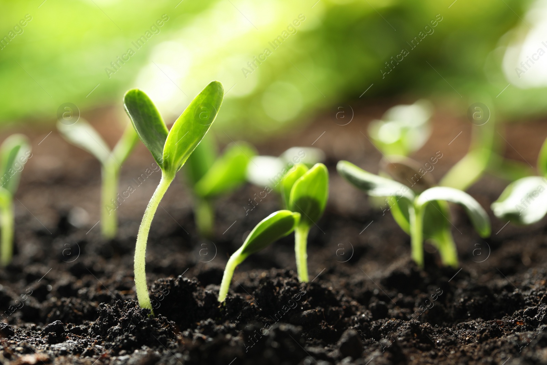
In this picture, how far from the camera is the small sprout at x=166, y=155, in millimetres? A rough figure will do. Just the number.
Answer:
178
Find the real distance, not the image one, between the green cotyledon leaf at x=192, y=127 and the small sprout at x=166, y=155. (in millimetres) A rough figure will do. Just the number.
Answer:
12
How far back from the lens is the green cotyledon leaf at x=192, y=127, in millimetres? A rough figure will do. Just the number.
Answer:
179
